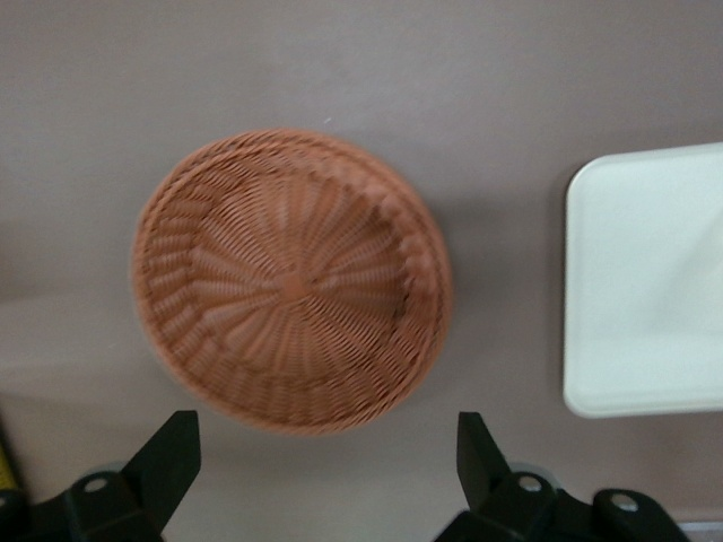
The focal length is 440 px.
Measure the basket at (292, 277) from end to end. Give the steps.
Physical size ~ 28.7 cm
Edges: (160, 186), (424, 375)
Size in pixels = sqrt((424 - 160)**2 + (375 - 186)**2) = 325 px
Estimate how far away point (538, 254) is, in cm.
42.5
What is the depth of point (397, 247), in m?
0.417
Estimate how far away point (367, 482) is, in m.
0.521
